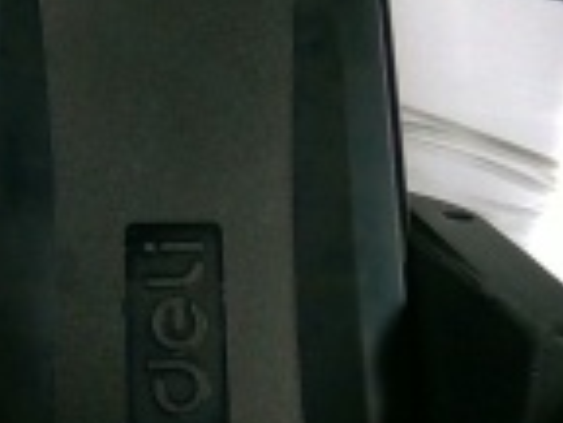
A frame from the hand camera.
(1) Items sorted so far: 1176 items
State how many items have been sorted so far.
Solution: So far, 1176 items have been sorted.
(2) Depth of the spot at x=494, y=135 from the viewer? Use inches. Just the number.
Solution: 5.0
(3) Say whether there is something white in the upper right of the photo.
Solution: Yes
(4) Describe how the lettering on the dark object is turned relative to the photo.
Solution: Sideways, reading bottom to top
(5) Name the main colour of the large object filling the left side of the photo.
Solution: Black or dark grey
